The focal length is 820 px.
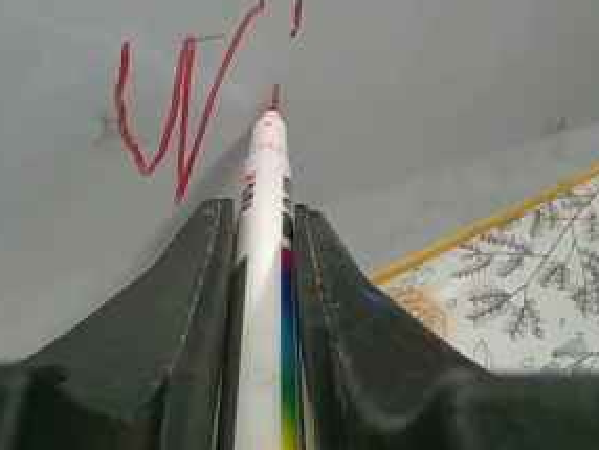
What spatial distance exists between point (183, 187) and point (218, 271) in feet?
0.26

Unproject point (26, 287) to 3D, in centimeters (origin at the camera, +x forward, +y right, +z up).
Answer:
(16.8, -5.6, -1.3)

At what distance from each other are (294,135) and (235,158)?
0.02 m

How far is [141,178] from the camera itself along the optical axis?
0.571 ft

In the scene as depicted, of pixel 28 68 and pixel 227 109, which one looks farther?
pixel 227 109

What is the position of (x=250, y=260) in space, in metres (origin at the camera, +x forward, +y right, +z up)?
(0.125, -0.007, -0.005)

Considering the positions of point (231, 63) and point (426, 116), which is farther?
point (426, 116)

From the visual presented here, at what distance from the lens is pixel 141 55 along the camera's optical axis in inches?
6.08

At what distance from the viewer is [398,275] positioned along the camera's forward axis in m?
0.34

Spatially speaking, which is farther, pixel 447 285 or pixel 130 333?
pixel 447 285

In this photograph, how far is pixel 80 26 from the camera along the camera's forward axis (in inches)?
5.53

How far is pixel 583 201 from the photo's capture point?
15.64 inches

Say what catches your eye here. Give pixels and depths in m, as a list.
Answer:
- white marker (258, 327): 0.110 m
- short stroke (296, 17): 0.179 m

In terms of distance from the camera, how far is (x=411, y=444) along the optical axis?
0.147 feet

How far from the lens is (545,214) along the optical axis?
38.5 cm

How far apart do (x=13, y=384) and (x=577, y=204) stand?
388 millimetres

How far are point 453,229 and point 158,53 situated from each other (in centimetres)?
18.3

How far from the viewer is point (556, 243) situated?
37.6 centimetres
